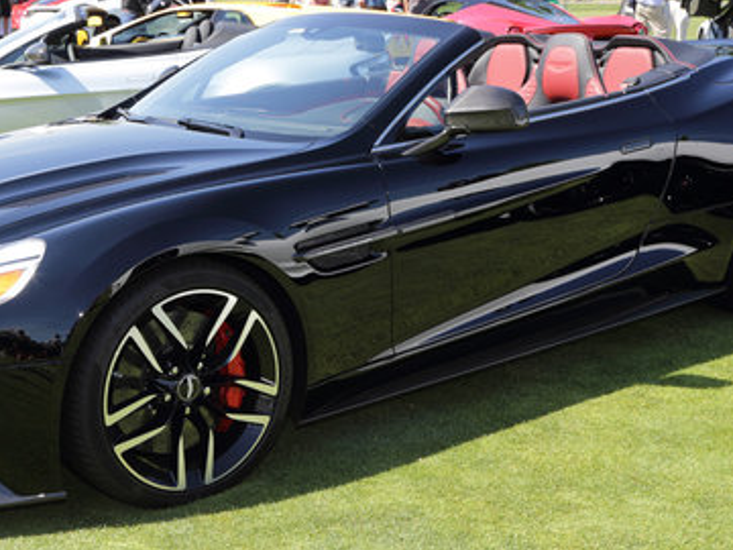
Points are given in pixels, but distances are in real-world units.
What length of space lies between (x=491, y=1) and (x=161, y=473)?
12.6 metres

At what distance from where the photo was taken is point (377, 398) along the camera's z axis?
11.5 ft

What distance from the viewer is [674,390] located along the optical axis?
13.7 feet

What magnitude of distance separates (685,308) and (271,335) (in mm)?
2590

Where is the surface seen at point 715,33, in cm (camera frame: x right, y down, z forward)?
(338, -234, 1111)

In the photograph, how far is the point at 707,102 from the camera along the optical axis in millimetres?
4541

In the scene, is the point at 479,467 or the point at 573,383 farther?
the point at 573,383

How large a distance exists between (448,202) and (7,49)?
5.19 metres

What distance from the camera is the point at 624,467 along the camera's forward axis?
11.5 ft

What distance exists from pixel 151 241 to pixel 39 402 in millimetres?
518

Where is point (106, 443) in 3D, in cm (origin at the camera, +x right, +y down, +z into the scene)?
(-70, 45, 297)

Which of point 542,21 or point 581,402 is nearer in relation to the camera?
point 581,402

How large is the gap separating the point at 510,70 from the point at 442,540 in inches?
89.1

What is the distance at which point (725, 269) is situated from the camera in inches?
185

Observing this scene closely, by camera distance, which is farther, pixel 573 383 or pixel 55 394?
pixel 573 383

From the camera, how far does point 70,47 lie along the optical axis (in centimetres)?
797

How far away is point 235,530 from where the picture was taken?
3.05 meters

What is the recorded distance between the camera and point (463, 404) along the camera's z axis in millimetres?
4005

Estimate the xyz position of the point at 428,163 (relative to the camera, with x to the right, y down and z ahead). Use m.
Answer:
(0.20, -0.36, 3.63)

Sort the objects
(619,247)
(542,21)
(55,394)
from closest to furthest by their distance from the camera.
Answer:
(55,394)
(619,247)
(542,21)

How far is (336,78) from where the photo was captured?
13.1 ft

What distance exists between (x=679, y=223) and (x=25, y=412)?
2.65 metres

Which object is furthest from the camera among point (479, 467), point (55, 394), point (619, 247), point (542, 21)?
point (542, 21)
